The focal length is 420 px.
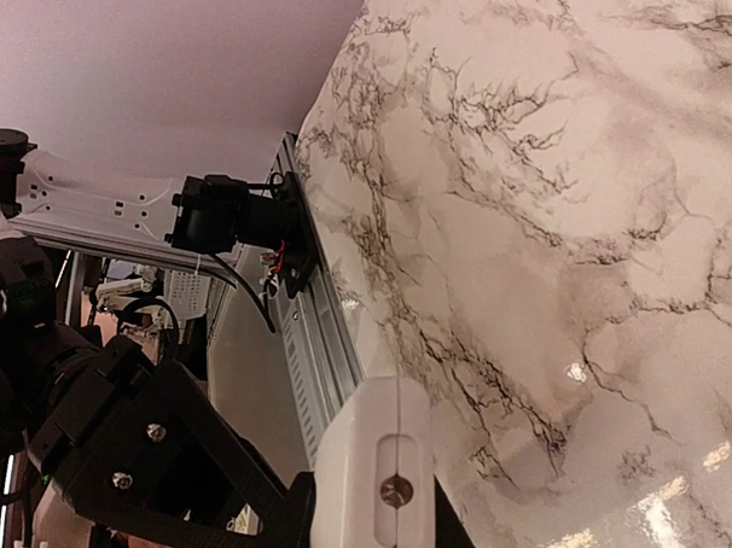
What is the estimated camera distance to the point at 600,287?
162 mm

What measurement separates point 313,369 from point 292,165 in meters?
0.315

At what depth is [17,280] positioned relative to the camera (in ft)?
0.564

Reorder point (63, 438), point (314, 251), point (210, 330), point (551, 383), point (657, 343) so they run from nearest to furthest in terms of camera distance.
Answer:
point (63, 438) → point (657, 343) → point (551, 383) → point (314, 251) → point (210, 330)

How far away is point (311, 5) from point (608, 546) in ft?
2.131

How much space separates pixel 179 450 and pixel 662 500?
7.08 inches

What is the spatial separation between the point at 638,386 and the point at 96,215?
1.569 ft

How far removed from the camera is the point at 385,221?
33.1 centimetres

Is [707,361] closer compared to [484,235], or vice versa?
[707,361]

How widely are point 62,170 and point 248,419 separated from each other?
16.20 inches

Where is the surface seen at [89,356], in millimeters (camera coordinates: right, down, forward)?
(-135, 40, 170)

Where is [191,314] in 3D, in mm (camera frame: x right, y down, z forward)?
(-456, 106, 1021)

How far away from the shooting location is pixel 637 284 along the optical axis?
0.147 meters

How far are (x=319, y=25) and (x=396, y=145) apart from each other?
332 mm

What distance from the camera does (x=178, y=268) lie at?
2.441 ft

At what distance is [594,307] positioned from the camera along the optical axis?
0.163 metres

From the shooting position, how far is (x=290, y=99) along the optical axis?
60.1 centimetres

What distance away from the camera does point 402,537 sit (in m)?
0.058

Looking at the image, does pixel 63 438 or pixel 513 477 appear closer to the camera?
pixel 63 438

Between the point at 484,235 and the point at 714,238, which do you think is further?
the point at 484,235

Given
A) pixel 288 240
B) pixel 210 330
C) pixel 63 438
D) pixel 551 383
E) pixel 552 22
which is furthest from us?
pixel 210 330

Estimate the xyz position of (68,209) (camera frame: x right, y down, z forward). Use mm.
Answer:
(-319, -70, 365)

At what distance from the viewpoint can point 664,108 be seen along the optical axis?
0.140 m
